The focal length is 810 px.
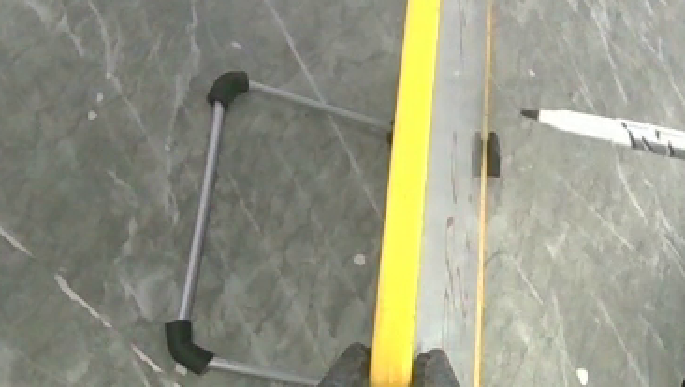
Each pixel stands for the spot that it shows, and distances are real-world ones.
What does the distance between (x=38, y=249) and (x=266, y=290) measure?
10.0 cm

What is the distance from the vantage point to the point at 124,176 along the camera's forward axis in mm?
373

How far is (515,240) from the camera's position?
0.484m

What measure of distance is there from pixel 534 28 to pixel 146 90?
1.007 feet

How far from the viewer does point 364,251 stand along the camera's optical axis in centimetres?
42.0

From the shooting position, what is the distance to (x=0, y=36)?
373 mm

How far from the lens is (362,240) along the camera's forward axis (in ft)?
1.385

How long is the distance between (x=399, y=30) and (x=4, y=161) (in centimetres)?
25.1

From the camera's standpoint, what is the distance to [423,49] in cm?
14.9

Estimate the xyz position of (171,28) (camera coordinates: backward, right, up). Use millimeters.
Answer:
(-420, -83, 80)

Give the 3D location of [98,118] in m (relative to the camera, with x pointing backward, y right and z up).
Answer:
(-0.378, -0.107, 0.032)

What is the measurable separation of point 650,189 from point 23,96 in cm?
42.3

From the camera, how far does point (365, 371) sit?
124mm

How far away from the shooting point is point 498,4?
1.896 ft

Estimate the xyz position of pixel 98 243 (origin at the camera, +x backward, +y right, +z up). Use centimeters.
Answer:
(-35.2, -10.2, -2.2)

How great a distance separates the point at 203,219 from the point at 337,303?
0.076m

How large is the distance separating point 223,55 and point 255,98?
2.7cm

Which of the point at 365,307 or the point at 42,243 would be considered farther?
the point at 365,307

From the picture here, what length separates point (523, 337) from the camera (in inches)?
17.90

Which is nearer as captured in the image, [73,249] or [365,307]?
[73,249]
